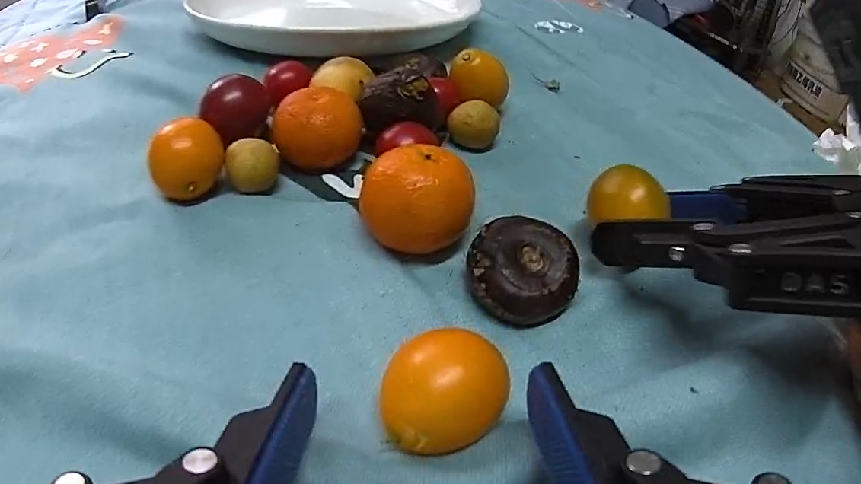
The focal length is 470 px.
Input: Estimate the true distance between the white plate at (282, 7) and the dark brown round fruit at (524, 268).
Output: 0.362 metres
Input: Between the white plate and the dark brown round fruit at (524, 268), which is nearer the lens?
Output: The dark brown round fruit
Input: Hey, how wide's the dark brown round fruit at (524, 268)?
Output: 0.043 metres
